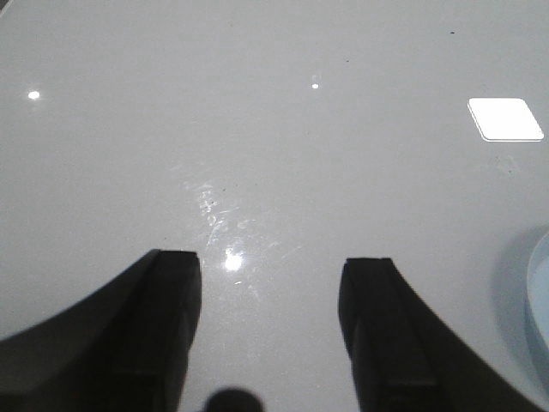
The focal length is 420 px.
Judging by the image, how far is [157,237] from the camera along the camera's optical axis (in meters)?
0.359

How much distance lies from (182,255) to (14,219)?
328 mm

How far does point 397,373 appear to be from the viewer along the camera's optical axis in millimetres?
74

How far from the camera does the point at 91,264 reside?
13.45 inches

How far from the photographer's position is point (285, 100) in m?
0.480

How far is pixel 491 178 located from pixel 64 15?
23.01 inches

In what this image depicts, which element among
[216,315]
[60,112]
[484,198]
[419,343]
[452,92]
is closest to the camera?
[419,343]

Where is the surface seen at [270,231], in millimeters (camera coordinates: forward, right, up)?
(364, -4, -38)

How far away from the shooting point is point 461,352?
0.257 ft

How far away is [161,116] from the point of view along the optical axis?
0.460m

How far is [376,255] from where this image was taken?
349 millimetres

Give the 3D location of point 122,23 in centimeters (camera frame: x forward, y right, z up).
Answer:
(58.3, -21.0, 22.5)

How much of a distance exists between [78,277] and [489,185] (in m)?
0.371

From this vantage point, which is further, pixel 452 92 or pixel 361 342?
pixel 452 92

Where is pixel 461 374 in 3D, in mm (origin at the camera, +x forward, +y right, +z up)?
(72, 32, -32)

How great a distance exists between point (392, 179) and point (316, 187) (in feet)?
0.242

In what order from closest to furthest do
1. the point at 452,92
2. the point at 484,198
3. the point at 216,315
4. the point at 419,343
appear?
1. the point at 419,343
2. the point at 216,315
3. the point at 484,198
4. the point at 452,92

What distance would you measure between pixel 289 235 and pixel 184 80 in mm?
251

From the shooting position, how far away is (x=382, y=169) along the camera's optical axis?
413 millimetres

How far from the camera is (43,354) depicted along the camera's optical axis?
6.9cm

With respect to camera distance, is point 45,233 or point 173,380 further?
point 45,233

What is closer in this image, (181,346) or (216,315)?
(181,346)

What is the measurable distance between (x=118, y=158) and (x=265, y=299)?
0.210 meters
